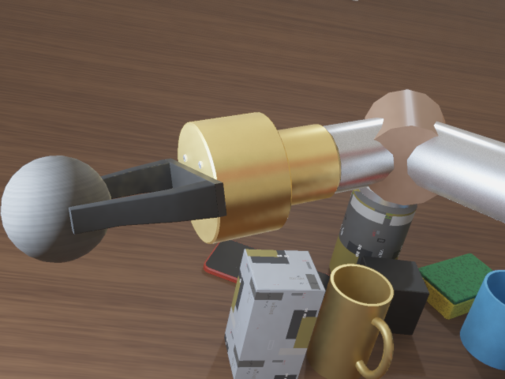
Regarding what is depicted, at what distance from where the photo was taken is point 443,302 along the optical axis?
88.5 centimetres

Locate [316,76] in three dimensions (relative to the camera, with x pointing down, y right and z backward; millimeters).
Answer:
(-254, 145, -1547)

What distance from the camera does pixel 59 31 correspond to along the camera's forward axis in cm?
148.4

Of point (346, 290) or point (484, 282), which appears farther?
point (484, 282)

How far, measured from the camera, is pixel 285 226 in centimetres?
100.1

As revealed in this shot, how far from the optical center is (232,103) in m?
1.33

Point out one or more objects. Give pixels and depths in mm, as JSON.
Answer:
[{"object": "box", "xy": [272, 313], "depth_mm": 685}, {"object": "sponge", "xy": [454, 283], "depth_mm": 901}]

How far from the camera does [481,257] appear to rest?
1032mm

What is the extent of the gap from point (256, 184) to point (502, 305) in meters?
0.48

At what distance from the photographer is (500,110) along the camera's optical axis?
158.9 cm

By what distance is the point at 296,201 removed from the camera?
47.5 centimetres

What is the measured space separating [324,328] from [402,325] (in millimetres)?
145

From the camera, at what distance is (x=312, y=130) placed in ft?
1.56

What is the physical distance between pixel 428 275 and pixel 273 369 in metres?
0.29

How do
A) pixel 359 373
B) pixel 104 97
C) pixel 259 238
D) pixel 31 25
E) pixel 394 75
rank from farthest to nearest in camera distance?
pixel 394 75, pixel 31 25, pixel 104 97, pixel 259 238, pixel 359 373

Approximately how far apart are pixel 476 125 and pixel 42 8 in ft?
3.33

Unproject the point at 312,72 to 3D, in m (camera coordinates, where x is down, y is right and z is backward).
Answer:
(-0.268, 0.136, -1.567)

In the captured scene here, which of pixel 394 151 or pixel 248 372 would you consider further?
pixel 248 372
